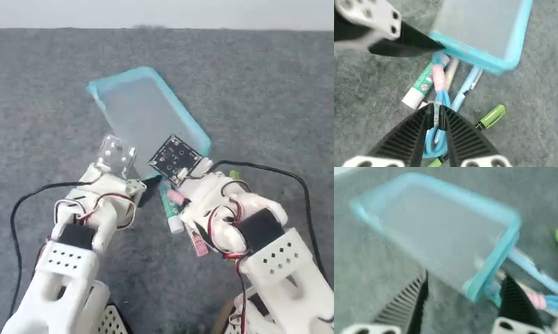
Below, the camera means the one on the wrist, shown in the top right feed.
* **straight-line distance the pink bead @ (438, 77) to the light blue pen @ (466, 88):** 4.6 cm
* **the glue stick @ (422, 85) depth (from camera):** 20.5 cm
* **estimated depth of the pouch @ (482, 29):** 22.8 cm
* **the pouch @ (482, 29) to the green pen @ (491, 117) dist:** 12.5 cm
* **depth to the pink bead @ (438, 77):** 20.3 cm
